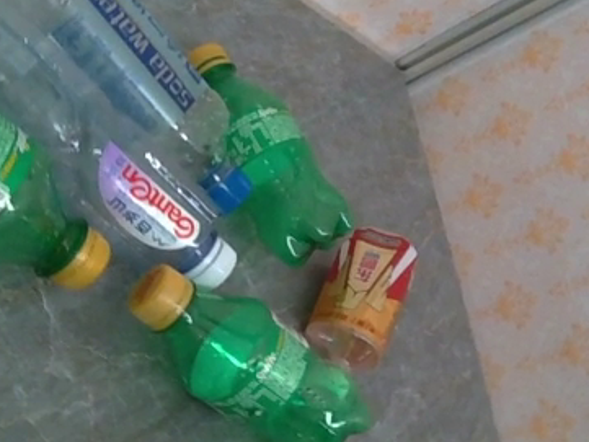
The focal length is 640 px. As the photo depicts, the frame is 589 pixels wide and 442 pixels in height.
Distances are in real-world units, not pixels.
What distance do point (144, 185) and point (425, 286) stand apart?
387 mm

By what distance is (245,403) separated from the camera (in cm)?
33.6

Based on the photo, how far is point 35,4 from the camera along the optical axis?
0.325 metres

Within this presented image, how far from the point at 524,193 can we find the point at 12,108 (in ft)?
1.984

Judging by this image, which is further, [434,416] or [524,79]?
[524,79]

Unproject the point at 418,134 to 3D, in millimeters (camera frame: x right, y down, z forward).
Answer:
(152, -105, 776)

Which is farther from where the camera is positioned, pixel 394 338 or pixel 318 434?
pixel 394 338

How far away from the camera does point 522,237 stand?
2.429ft

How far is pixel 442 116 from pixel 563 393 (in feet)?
1.241

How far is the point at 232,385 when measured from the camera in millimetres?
331

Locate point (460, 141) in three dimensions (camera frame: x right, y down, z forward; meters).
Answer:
(0.214, -0.102, 0.811)

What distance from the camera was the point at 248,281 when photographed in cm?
43.6

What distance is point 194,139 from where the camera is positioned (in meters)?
0.365

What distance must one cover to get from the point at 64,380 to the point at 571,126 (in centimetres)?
62.6

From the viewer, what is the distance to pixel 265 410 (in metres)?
0.341

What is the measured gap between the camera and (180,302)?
32.2 cm

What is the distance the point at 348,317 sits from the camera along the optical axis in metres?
0.436

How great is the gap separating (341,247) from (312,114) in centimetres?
15.1

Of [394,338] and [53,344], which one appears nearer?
[53,344]

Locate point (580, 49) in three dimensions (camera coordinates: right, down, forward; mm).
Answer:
(335, -202, 730)

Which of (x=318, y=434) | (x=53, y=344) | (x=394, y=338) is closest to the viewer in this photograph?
(x=53, y=344)

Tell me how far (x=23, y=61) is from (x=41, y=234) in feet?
0.253

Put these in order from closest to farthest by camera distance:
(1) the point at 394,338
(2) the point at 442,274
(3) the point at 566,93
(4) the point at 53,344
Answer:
(4) the point at 53,344 → (1) the point at 394,338 → (2) the point at 442,274 → (3) the point at 566,93
